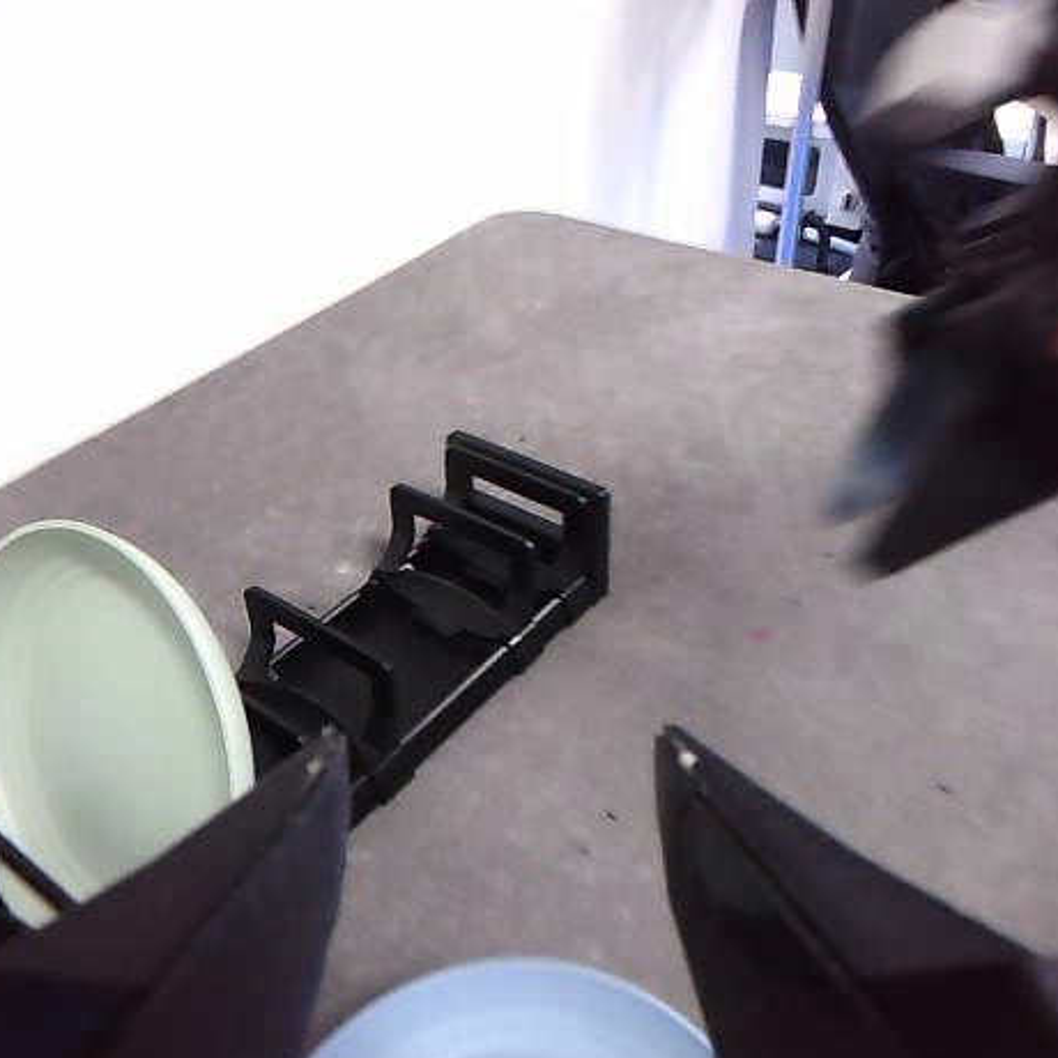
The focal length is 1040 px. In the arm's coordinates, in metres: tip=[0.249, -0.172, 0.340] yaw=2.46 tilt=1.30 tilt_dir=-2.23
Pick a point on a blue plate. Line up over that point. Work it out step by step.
Blue plate: at (520, 1047)
Going straight down, the gripper lands: below the image
Offset right in the image ≈ -0.019 m
Offset up in the image ≈ 0.136 m
Image right, in the arm's axes = (cos(yaw), sin(yaw)) = (cos(2.46), sin(2.46)) = (-0.777, 0.630)
Image up, in the arm's axes = (-sin(yaw), cos(yaw)) = (-0.630, -0.777)
Move = offset right × image right + offset up × image up = -0.019 × (-0.777, 0.630) + 0.136 × (-0.630, -0.777) = (-0.071, -0.118) m
Target = tip + move = (0.249, -0.172) + (-0.071, -0.118) = (0.178, -0.290) m
Distance to move = √((-0.071)² + (-0.118)²) = 0.138 m
Lined up before the move (within 0.02 m)? 0.138 ≥ 0.02, so no
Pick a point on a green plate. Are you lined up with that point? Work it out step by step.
Green plate: at (83, 702)
Going straight down, the gripper lands: below the image
Offset right in the image ≈ -0.206 m
Offset up in the image ≈ 0.250 m
Image right, in the arm's axes = (cos(yaw), sin(yaw)) = (cos(2.46), sin(2.46)) = (-0.777, 0.630)
Image up, in the arm's axes = (-sin(yaw), cos(yaw)) = (-0.630, -0.777)
Move = offset right × image right + offset up × image up = -0.206 × (-0.777, 0.630) + 0.250 × (-0.630, -0.777) = (0.003, -0.324) m
Target = tip + move = (0.249, -0.172) + (0.003, -0.324) = (0.252, -0.496) m
Distance to move = √(0.003² + (-0.324)²) = 0.324 m
Lined up (within 0.02 m)? 0.324 ≥ 0.02, so no
